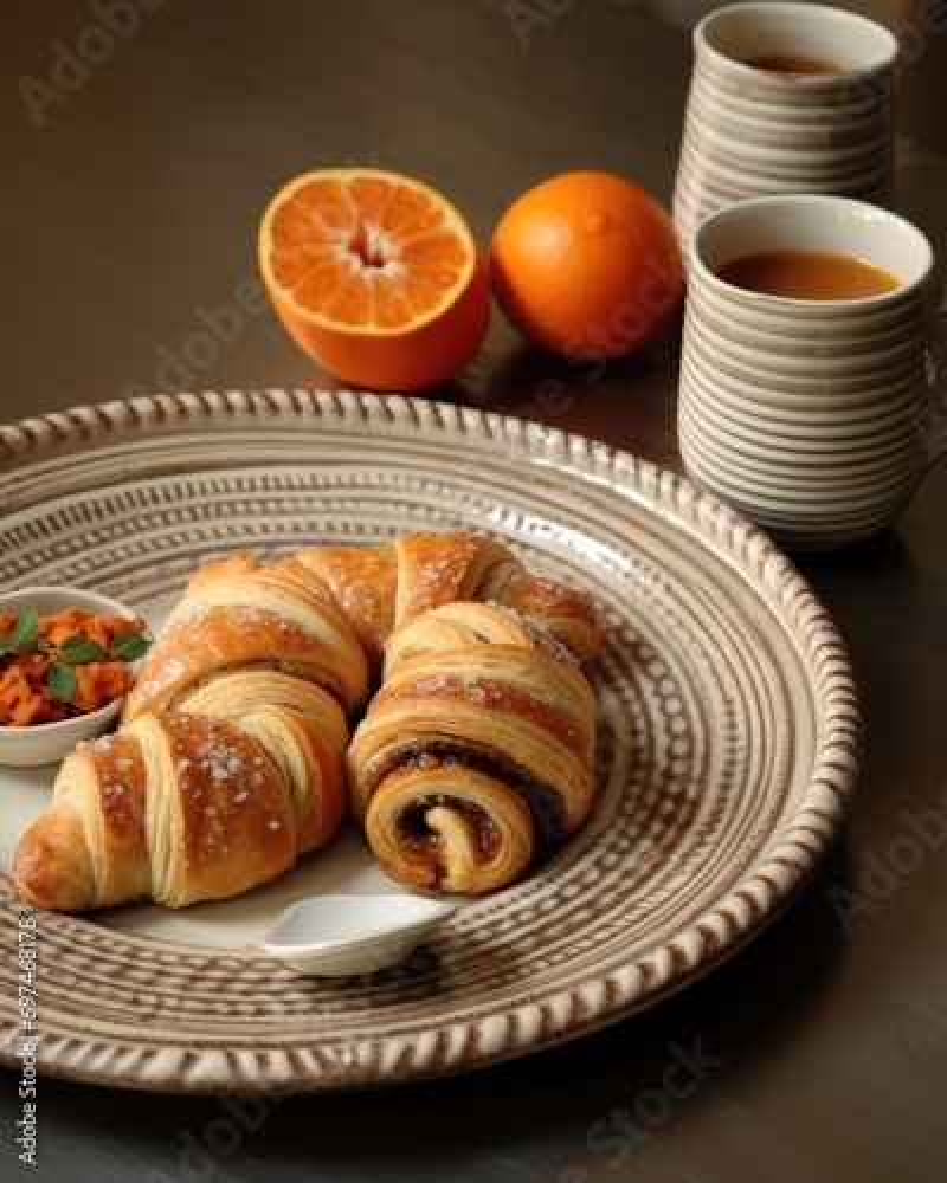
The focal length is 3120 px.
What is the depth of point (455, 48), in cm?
127.7
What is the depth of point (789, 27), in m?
1.090
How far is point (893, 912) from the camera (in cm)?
83.9
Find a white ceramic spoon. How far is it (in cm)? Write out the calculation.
Pixel: (353, 931)
Endpoints: (261, 947), (455, 912)
Apparent span = √((455 − 261)² + (947 − 912)²) = 197 px
True span ≈ 5.0 cm
Depth = focal length × true span / apparent span = 3120 × 5.0 / 197 = 79.2 cm
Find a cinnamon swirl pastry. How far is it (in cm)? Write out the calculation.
Pixel: (472, 751)
Endpoints: (439, 888), (505, 613)
Apparent span = √((505 − 439)² + (888 − 613)²) = 283 px
True span ≈ 7.5 cm
Depth = focal length × true span / apparent span = 3120 × 7.5 / 283 = 82.7 cm
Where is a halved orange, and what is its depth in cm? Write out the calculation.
Pixel: (375, 278)
Endpoints: (278, 192), (467, 360)
Apparent span = √((467 − 278)² + (360 − 192)²) = 253 px
True span ≈ 8.4 cm
Depth = focal length × true span / apparent span = 3120 × 8.4 / 253 = 103.6 cm
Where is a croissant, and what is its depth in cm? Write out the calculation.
Pixel: (299, 718)
Endpoints: (24, 836), (597, 642)
Apparent span = √((597 − 24)² + (836 − 642)²) = 605 px
True span ≈ 16.1 cm
Depth = focal length × true span / apparent span = 3120 × 16.1 / 605 = 83.0 cm
